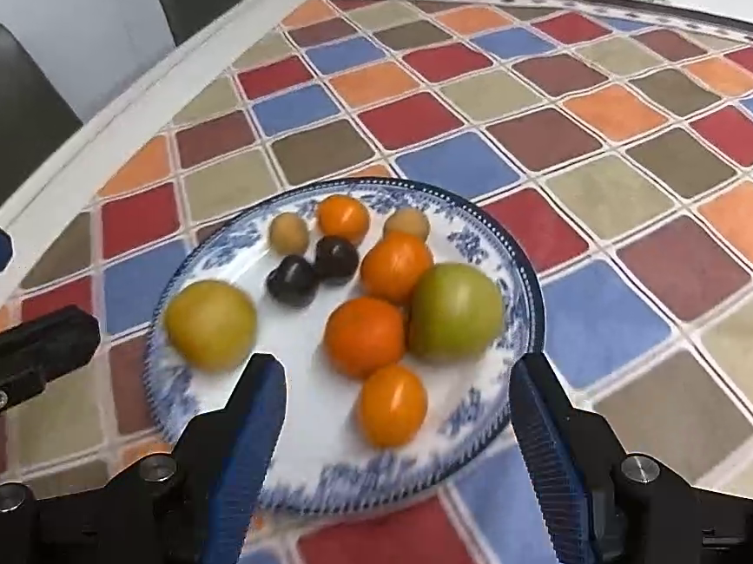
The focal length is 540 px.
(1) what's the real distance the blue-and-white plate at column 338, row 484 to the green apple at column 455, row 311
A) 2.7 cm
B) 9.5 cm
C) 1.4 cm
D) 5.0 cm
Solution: B)
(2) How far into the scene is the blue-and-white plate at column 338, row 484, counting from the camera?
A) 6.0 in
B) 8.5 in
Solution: B)
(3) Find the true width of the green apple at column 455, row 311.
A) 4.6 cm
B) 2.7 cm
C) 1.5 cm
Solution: A)
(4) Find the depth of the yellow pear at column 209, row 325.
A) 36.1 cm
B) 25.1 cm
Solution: B)
